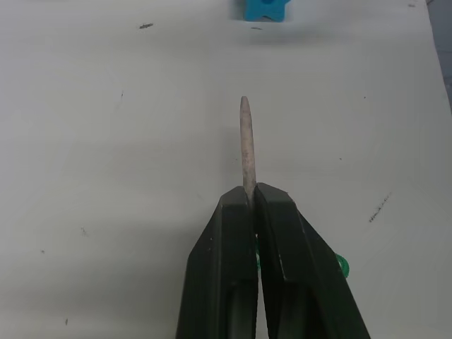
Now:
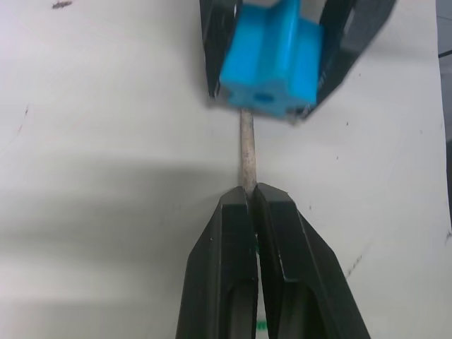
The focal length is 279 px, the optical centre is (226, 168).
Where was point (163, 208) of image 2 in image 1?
[224, 160]
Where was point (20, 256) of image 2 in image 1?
[117, 194]
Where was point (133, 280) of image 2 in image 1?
[203, 213]
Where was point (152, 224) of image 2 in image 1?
[216, 172]
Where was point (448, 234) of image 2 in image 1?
out of view
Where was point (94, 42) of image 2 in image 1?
[168, 49]
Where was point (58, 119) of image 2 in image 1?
[144, 99]
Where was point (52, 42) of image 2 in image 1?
[139, 50]
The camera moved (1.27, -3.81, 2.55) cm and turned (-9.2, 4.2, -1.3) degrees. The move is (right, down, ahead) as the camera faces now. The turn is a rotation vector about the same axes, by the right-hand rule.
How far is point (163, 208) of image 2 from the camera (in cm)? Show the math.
Same point in image 1: (224, 160)
Lens distortion: small
Corrected for the turn = (224, 160) rotated by (9.2, -4.2, 1.3) degrees = (204, 114)
Shift in y = 114 - 208 = -94 px
Pixels from centre = 114 - 168 = -54 px
Depth = (focal length * move down - pixels from centre * move ahead) / shift = (279 * (-3.81) - (-54) * 2.55) / (-94) = (-1062.99 - (-137.7)) / (-94) = -925.29 / (-94) = 9.8 cm
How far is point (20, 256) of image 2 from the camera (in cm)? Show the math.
Same point in image 1: (117, 194)
Lens distortion: small
Corrected for the turn = (117, 194) rotated by (9.2, -4.2, 1.3) degrees = (93, 146)
Shift in y = 146 - 256 = -110 px
Pixels from centre = 146 - 168 = -22 px
Depth = (focal length * move down - pixels from centre * move ahead) / shift = (279 * (-3.81) - (-22) * 2.55) / (-110) = (-1062.99 - (-56.1)) / (-110) = -1006.89 / (-110) = 9.2 cm
